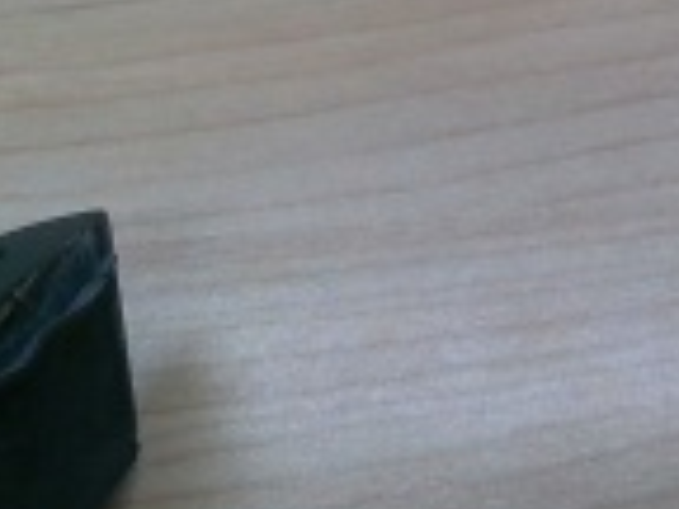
**Question:** Pixel [596, 35] is how far from the camera? Use centimetres. Roughly is fine. Reply in plain English.
**Answer:** Measured from the camera, pixel [596, 35] is 11 cm away.

**Question:** How far into the scene is pixel [205, 242], counting from the camera? Use centimetres. Roughly is fine. Reply in plain English.
**Answer:** Along the camera's viewing axis, pixel [205, 242] is 11 cm out.

**Question:** Work out how far pixel [139, 153] is from pixel [662, 25]. Use centimetres. Roughly is fine. Reply in plain English.
**Answer:** Taking depth into account, pixel [139, 153] and pixel [662, 25] are 6 cm apart.

**Question:** Find the distance between pixel [662, 25] and the camera. Use centimetres. Roughly is fine. Reply in plain English.
**Answer:** The depth of pixel [662, 25] is 11 cm.

